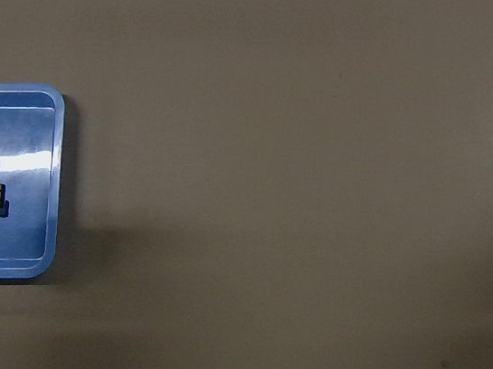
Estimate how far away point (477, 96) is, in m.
0.900
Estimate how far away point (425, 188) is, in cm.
88.7
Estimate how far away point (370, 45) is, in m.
0.919
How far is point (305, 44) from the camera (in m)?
0.918
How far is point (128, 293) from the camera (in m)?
0.856
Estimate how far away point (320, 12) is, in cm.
92.5
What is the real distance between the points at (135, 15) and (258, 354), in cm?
52.6
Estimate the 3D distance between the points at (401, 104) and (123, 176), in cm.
41.2
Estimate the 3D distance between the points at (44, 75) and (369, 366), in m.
0.622
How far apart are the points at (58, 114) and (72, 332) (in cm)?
30.1
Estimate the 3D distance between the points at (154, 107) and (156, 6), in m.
0.157
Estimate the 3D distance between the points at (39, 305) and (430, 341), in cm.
53.7
